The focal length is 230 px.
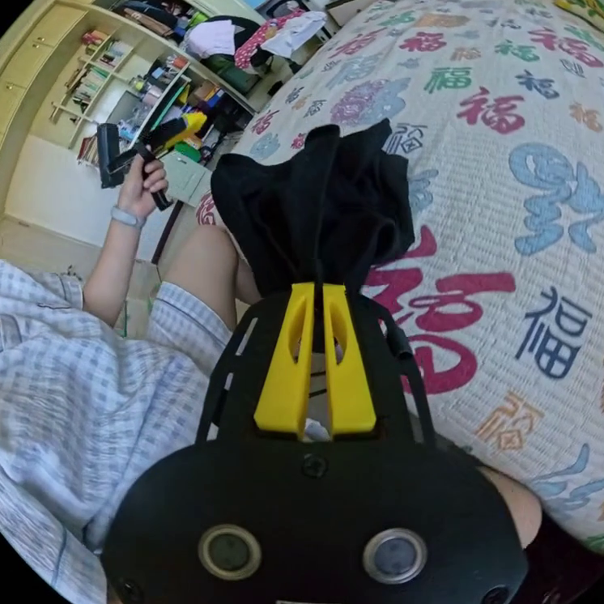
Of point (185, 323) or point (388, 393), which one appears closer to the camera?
point (388, 393)

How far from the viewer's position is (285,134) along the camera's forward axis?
462 mm

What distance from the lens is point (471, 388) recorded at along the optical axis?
17.4 centimetres

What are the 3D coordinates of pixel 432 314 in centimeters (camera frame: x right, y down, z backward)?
(13.6, 1.4, -21.4)

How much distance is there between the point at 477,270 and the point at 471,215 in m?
0.064

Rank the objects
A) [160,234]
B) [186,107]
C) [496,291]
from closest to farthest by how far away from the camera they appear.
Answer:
[496,291] < [186,107] < [160,234]

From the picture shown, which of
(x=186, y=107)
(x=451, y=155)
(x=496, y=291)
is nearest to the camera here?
(x=496, y=291)

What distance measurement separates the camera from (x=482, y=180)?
0.188 meters

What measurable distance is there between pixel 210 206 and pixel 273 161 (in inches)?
9.24

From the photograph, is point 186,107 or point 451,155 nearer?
point 451,155

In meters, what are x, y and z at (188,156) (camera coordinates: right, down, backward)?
(-1.036, -1.277, -1.649)

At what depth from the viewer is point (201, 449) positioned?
4.9cm

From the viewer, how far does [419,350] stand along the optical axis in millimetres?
217

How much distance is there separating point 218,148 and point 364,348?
2.633 metres

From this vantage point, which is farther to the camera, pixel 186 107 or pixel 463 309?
pixel 186 107

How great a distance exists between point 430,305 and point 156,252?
2950mm

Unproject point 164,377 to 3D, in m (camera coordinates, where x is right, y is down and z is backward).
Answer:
(-0.195, 0.108, -0.283)

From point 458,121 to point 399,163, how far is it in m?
0.126

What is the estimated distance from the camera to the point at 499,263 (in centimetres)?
17.4

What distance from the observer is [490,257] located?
0.181m

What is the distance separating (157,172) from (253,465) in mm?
468

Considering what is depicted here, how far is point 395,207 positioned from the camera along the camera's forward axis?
0.237m

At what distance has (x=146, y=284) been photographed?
1992mm
